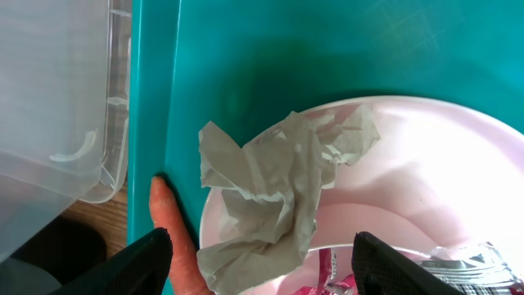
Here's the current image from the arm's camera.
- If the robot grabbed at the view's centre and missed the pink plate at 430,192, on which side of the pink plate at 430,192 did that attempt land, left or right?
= left
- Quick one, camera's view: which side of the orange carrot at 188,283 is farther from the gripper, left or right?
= left
